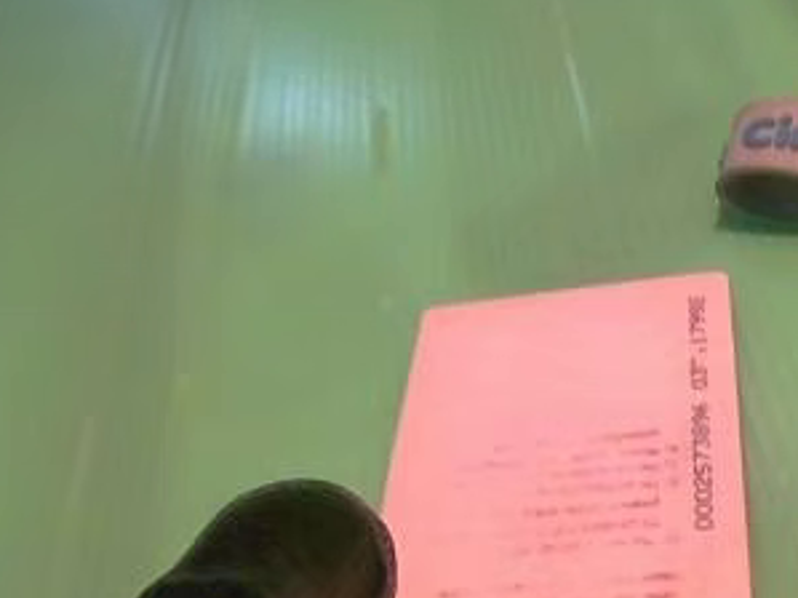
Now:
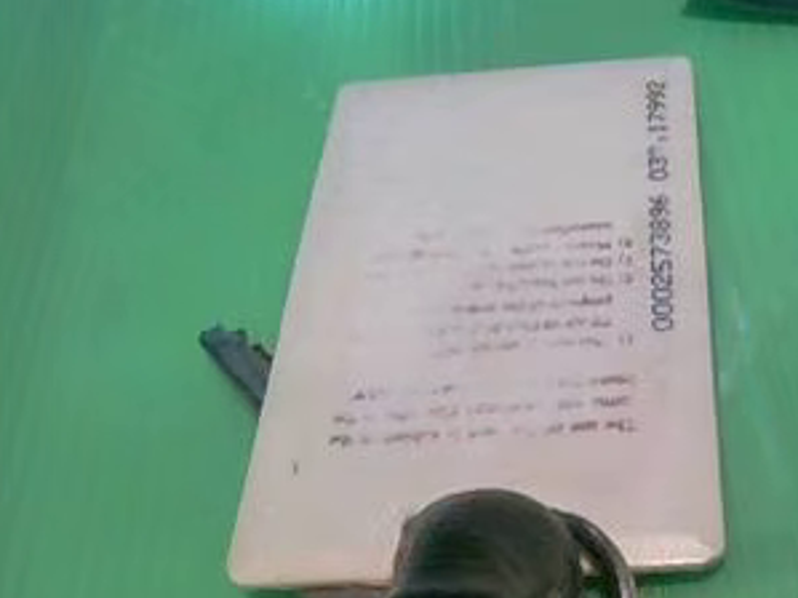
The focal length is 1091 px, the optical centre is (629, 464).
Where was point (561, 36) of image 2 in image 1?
[607, 245]
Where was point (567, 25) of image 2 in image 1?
[611, 235]
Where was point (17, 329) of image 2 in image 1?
[128, 525]
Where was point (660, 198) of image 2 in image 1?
[701, 406]
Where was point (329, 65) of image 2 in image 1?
[398, 274]
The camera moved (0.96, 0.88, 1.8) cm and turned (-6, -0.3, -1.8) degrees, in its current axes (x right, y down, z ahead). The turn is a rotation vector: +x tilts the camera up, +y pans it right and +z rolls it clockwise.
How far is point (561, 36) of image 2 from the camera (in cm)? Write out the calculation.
In image 1: (607, 245)
Lens distortion: small
With the camera's turn undone = (607, 245) rotated by (6, 0.3, 1.8) degrees = (621, 123)
Shift in y = 123 - 36 = 87 px
Pixels from centre = 123 - 464 = -341 px
Depth = (focal length × move down - pixels from centre × move ahead) / shift = (1091 × 0.88 - (-341) × 1.8) / 87 = (960.08 - (-613.8)) / 87 = 1573.88 / 87 = 18.1 cm
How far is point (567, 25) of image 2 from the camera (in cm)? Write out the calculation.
In image 1: (611, 235)
Lens distortion: small
With the camera's turn undone = (611, 235) rotated by (6, 0.3, 1.8) degrees = (626, 112)
Shift in y = 112 - 25 = 87 px
Pixels from centre = 112 - 464 = -352 px
Depth = (focal length × move down - pixels from centre × move ahead) / shift = (1091 × 0.88 - (-352) × 1.8) / 87 = (960.08 - (-633.6)) / 87 = 1593.68 / 87 = 18.3 cm
